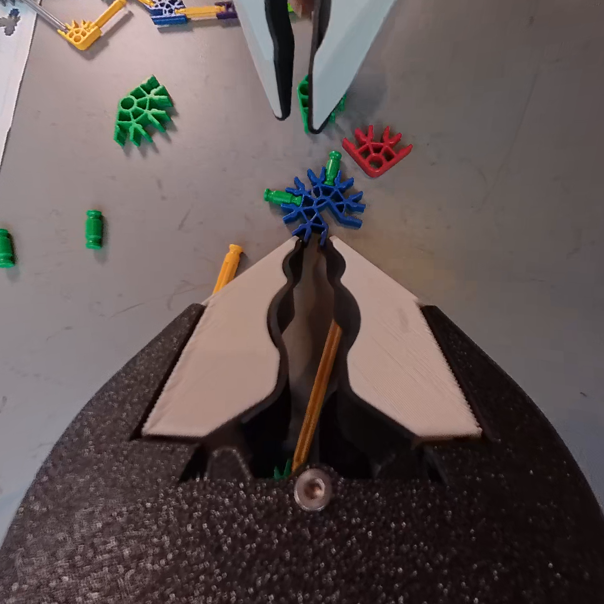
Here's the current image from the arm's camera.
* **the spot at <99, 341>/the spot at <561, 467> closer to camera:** the spot at <561, 467>
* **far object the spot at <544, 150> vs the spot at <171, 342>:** the spot at <544, 150>
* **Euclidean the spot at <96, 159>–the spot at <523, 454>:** 7.8 in
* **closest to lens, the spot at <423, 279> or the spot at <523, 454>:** the spot at <523, 454>
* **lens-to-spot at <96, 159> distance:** 6.4 in
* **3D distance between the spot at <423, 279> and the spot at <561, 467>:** 3.9 in
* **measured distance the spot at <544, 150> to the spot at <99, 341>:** 8.9 in
